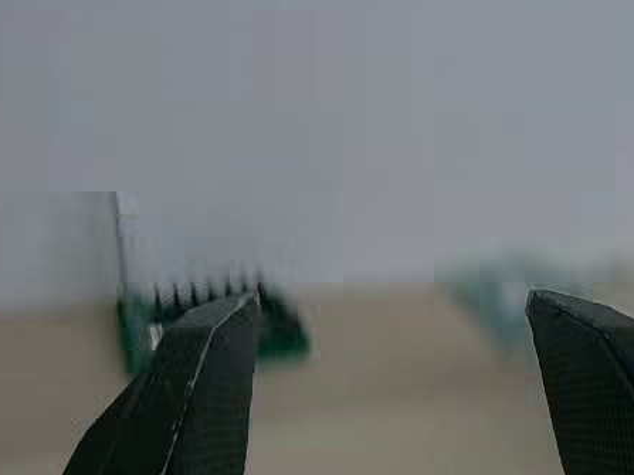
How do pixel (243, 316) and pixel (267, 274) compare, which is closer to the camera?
Pixel (243, 316)

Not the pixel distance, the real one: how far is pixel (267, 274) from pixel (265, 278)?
Approximately 5 millimetres

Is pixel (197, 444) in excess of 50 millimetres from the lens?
Yes

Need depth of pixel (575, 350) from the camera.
Approximately 82 millimetres

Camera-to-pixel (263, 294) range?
Approximately 557 millimetres

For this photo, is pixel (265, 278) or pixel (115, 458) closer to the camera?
Pixel (115, 458)

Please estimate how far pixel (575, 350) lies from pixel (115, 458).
Approximately 65 millimetres

